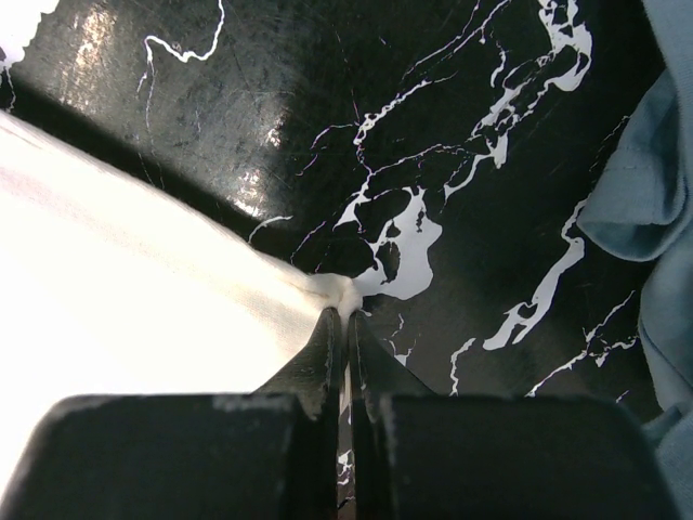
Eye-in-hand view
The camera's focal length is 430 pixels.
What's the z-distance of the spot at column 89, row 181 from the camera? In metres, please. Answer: 0.123 metres
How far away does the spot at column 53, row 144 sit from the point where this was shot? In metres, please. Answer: 0.119 metres
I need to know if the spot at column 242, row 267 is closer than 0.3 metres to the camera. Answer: Yes
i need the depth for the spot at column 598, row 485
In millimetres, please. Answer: 29 millimetres
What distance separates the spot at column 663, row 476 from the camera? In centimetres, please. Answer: 3.1 centimetres
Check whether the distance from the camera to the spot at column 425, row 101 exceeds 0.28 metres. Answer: No
